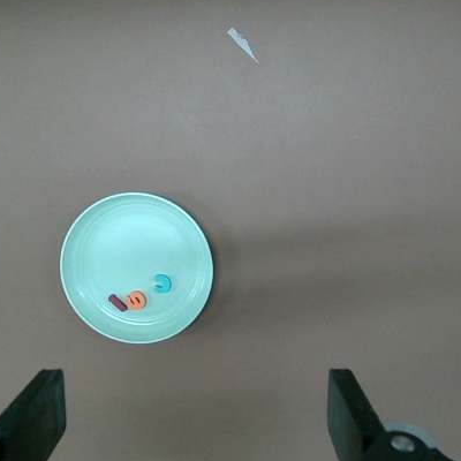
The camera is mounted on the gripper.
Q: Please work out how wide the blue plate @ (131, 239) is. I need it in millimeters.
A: 198 mm wide.
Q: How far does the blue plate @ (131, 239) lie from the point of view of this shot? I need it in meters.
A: The depth is 0.586 m.
